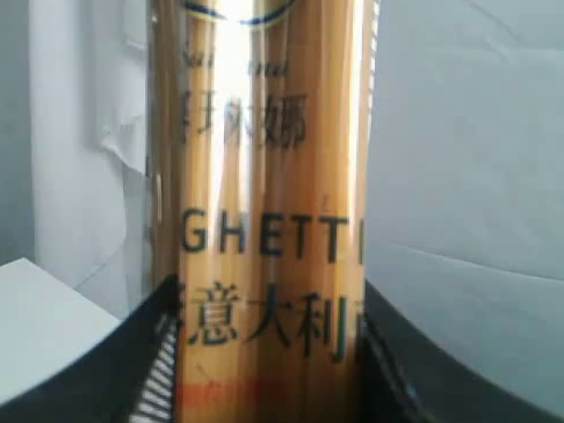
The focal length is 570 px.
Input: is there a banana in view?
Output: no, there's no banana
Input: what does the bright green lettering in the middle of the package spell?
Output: the lettering is black, not green; it reads "ghetti"
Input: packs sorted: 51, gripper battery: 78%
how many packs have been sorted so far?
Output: 51 packs have been sorted so far.
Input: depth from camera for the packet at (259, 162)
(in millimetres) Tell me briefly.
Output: About 101 millimeters.
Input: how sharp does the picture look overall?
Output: it's a bit soft and blurry, especially on the gripper fingers near the bottom.
